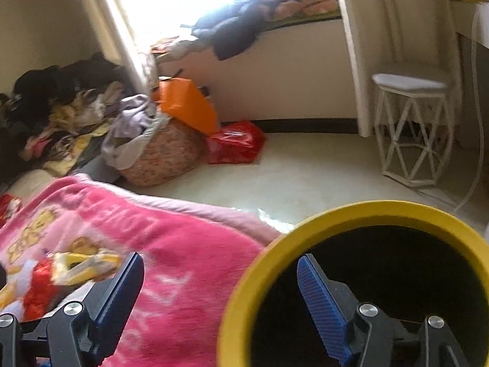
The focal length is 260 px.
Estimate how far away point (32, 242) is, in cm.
52.4
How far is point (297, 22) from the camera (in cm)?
103.2
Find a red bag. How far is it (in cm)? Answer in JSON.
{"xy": [238, 143], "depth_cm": 143.5}
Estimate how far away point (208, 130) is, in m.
1.565
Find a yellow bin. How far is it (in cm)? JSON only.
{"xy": [412, 260], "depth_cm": 22.3}
